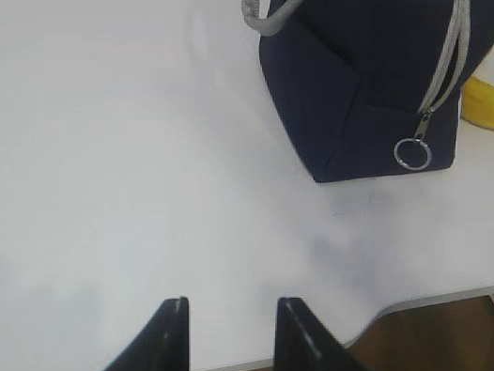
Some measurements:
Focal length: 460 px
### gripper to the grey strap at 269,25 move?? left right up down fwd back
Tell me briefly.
Looks like 1.3 in right, 3.0 in up and 12.6 in forward.

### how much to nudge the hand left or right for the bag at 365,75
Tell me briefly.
4.0 in right, roughly.

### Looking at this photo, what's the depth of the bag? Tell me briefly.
It's about 13.5 in away.

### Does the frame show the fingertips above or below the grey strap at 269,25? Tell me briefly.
The fingertips appear below the grey strap at 269,25 in the frame.

